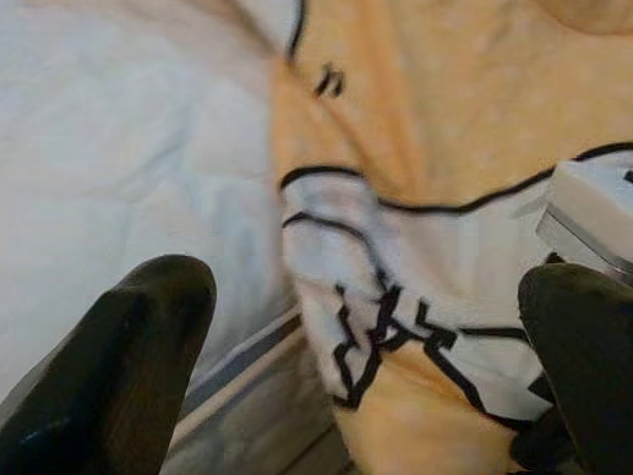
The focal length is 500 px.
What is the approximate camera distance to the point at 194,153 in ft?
0.956

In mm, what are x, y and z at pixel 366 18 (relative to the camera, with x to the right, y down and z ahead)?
(31, -136, 307)

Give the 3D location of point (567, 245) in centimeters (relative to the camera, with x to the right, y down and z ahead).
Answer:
(8.7, 0.3, 17.0)

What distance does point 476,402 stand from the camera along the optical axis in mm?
228

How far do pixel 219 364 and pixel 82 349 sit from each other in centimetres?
21.4

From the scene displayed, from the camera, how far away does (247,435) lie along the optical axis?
31.9 centimetres

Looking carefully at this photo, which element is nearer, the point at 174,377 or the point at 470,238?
the point at 174,377

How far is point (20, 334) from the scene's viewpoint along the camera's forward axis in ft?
0.791

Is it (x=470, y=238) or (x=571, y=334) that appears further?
(x=470, y=238)

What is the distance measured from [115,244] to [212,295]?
183 mm

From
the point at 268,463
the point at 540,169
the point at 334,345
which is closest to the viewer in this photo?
the point at 334,345

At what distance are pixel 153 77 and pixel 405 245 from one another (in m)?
0.193

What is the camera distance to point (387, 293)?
0.265 metres

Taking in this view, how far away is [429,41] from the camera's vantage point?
0.997 feet

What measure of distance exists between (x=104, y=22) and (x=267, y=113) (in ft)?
0.494

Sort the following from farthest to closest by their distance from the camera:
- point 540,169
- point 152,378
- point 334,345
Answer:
point 540,169 > point 334,345 > point 152,378

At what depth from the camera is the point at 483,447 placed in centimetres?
22.5

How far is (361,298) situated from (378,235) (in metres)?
0.038

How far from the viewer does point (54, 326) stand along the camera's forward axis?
0.245m

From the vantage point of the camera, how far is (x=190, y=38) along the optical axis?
33.8 cm

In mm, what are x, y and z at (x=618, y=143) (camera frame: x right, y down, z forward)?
(180, -56, 290)

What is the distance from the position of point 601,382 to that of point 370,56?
265mm

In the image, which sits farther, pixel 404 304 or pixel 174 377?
pixel 404 304
